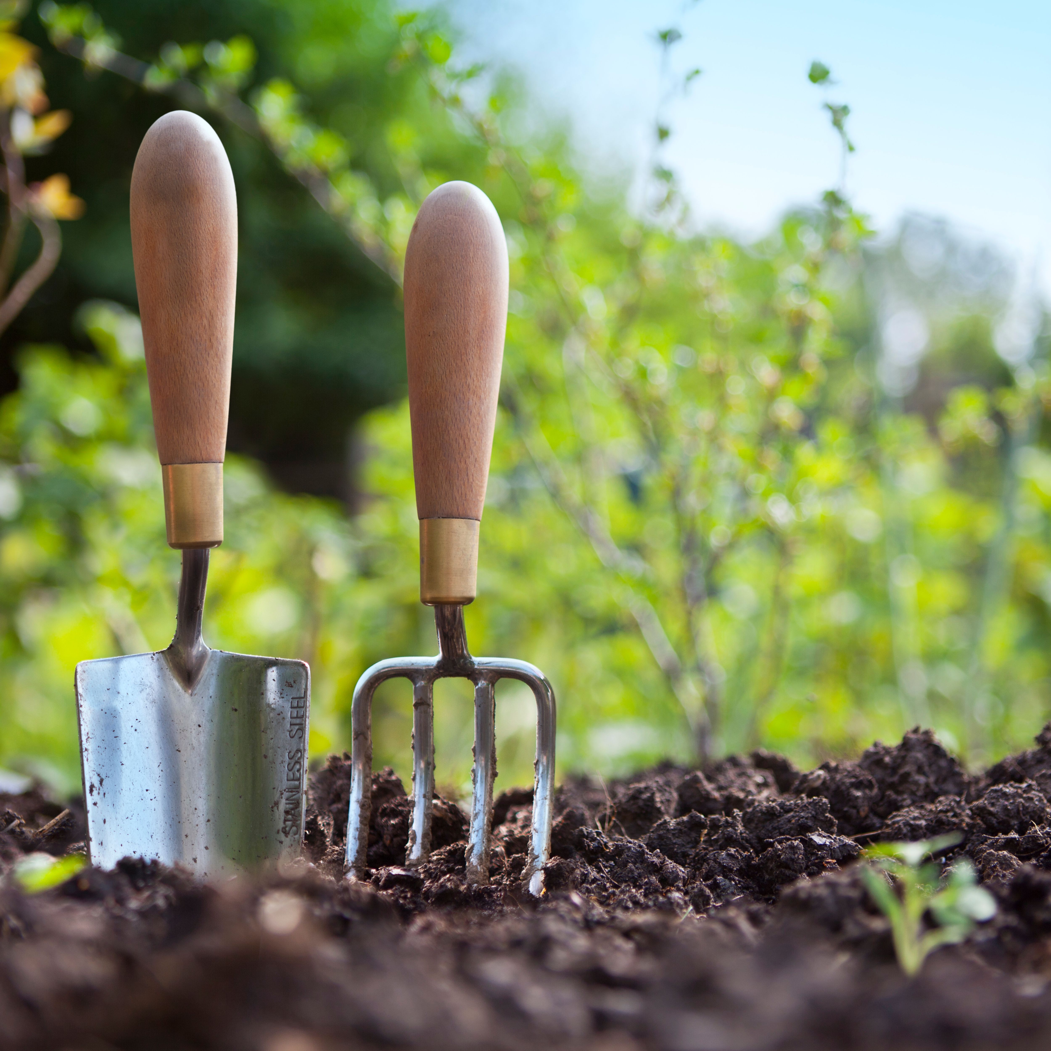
how far is the trowel wooden handle at (188, 312) from the small plant sprout at (924, 897) in real life
=> The Euclidean distance from the small plant sprout at (924, 897) to the trowel wooden handle at (188, 312) measures 0.292 m.
Tell me the distance between the camera and the small plant sprout at (924, 897).
=> Judging by eye, the small plant sprout at (924, 897) is 0.376 m from the camera.
Say whether the trowel wooden handle at (188, 312) is located less than 0.91 m from the camera that shot this.
=> Yes
What's the distance between the garden trowel at (191, 700) and the stainless steel trowel blade at (193, 761)?
=> distance from the garden trowel at (191, 700) to the stainless steel trowel blade at (193, 761) is roughly 0.021 m
